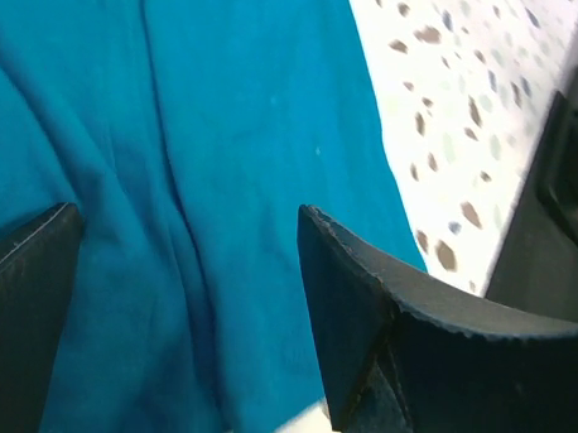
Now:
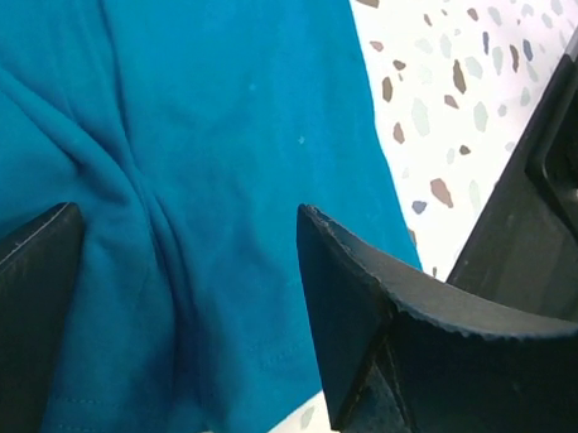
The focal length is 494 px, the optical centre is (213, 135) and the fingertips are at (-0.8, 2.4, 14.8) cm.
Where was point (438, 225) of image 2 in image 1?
[471, 244]
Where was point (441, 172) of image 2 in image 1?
[468, 196]
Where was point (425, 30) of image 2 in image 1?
[445, 72]
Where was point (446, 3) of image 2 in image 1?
[458, 47]
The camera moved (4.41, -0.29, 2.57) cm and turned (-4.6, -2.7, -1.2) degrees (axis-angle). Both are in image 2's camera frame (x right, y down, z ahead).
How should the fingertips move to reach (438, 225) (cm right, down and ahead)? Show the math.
Same point in image 1: (471, 244)
Lens distortion: small
Corrected for the turn = (471, 244) rotated by (4.6, 2.7, 1.2) degrees = (495, 211)
Disparity in x = 495 - 438 = 57 px
Pixels from centre = 495 - 213 = 282 px
Depth = (focal length * move right - pixels from centre * move ahead) / disparity = (494 * 4.41 - 282 * 2.57) / 57 = (2178.54 - 724.74) / 57 = 1453.8 / 57 = 25.5 cm
Right of the camera = (x - centre x) * depth / focal length = (438 - 213) * 25.5 / 494 = 11.6 cm
Down from the camera = (y - centre y) * depth / focal length = (225 - 135) * 25.5 / 494 = 4.6 cm
From the fingertips = (right, down, depth) - fingertips = (11.6, 4.6, 25.5) - (-0.8, 2.4, 14.8) = (12.4, 2.2, 10.7) cm
Between the fingers? no
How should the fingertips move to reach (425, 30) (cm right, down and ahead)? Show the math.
Same point in image 1: (445, 72)
Lens distortion: small
Corrected for the turn = (445, 72) rotated by (4.6, 2.7, 1.2) degrees = (479, 34)
Disparity in x = 479 - 425 = 54 px
Pixels from centre = 479 - 213 = 266 px
Depth = (focal length * move right - pixels from centre * move ahead) / disparity = (494 * 4.41 - 266 * 2.57) / 54 = (2178.54 - 683.62) / 54 = 1494.92 / 54 = 27.7 cm
Right of the camera = (x - centre x) * depth / focal length = (425 - 213) * 27.7 / 494 = 11.9 cm
Down from the camera = (y - centre y) * depth / focal length = (30 - 135) * 27.7 / 494 = -5.9 cm
From the fingertips = (right, down, depth) - fingertips = (11.9, -5.9, 27.7) - (-0.8, 2.4, 14.8) = (12.7, -8.3, 12.9) cm
Between the fingers? no
